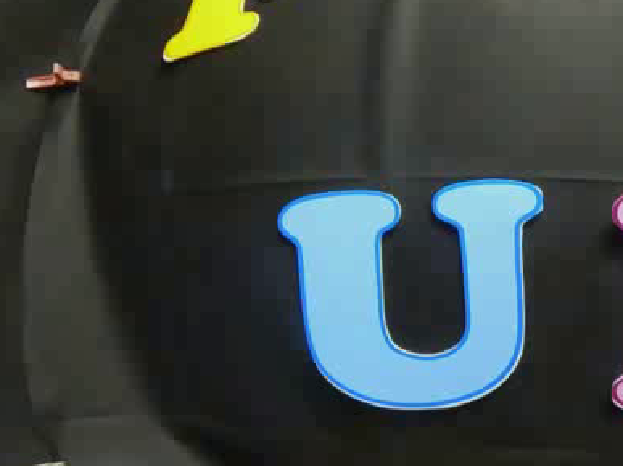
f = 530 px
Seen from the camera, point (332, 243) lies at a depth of 66 centimetres.
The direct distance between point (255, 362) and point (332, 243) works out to 22 centimetres.
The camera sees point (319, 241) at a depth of 67 centimetres.
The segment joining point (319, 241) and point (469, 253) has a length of 19 centimetres.
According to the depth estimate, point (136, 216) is 81 centimetres from the camera.
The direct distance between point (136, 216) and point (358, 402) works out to 48 centimetres.
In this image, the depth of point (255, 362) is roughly 72 centimetres.
